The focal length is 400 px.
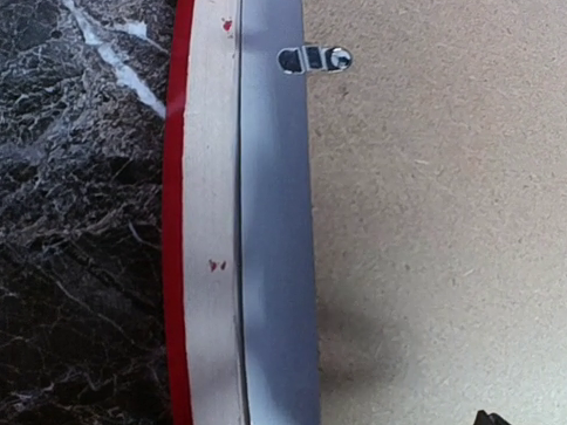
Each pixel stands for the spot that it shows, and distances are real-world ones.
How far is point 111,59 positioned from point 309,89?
77 millimetres

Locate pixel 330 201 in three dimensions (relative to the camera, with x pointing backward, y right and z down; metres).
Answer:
(-0.151, 0.018, -0.004)

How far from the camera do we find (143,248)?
0.386 feet

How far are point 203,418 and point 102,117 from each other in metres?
0.100

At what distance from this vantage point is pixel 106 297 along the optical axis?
109mm

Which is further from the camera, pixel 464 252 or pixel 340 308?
pixel 464 252

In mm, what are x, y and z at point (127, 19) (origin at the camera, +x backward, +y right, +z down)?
(-121, -54, -66)

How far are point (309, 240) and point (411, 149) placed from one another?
0.062 meters

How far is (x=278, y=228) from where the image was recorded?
14.1 cm

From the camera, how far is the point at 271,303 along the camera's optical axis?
13.6cm

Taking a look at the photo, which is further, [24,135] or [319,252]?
[319,252]

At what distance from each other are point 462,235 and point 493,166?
0.139 ft

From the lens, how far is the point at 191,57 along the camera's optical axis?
131mm

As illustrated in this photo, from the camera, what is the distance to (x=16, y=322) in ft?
0.307

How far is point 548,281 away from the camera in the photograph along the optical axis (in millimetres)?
177

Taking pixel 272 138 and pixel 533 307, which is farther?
pixel 533 307

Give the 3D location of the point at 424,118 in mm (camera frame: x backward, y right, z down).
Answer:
(-170, 63, -43)

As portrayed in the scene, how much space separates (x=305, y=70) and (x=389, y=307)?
9.8 centimetres

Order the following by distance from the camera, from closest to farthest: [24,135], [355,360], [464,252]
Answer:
[24,135]
[355,360]
[464,252]

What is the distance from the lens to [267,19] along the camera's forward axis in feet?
0.499

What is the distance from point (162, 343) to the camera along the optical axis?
117mm

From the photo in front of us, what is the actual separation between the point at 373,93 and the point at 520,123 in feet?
0.301

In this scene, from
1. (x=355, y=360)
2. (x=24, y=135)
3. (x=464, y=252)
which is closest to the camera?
(x=24, y=135)
